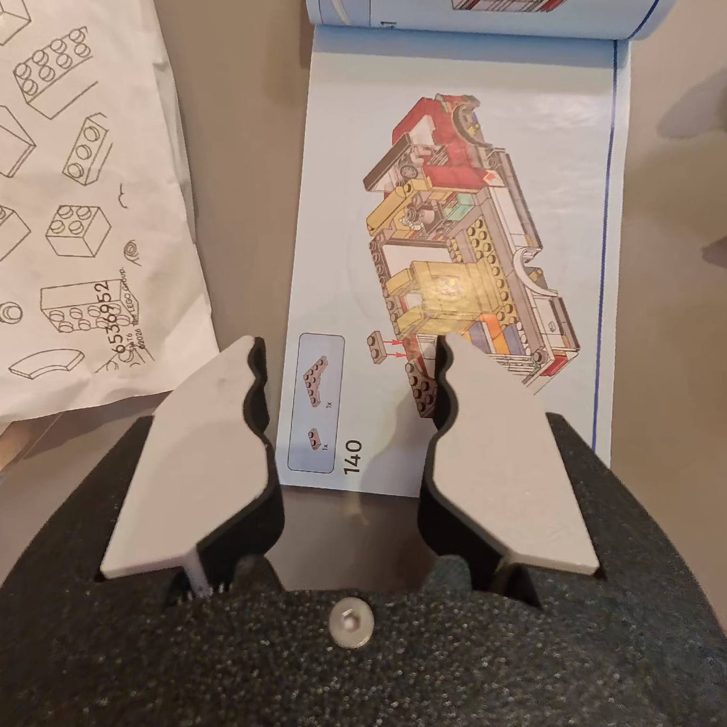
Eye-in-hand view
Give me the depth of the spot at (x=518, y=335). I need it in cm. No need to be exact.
About 15 cm from the camera.

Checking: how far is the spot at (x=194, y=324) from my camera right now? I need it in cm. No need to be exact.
Maybe 14 cm.

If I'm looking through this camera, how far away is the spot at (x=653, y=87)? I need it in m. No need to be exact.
0.16 m.

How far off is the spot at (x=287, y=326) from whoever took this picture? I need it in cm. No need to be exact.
Roughly 15 cm from the viewpoint.

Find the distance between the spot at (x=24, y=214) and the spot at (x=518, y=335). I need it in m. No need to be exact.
Just about 0.18 m.

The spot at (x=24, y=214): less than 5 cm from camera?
no

